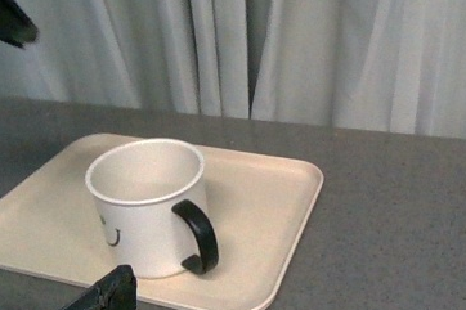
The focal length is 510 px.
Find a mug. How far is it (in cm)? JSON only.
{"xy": [147, 188], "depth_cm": 48.5}
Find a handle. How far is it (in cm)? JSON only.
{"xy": [198, 264], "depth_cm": 43.1}
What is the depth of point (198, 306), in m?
0.414
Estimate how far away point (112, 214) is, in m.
0.405
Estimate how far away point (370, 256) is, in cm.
46.5
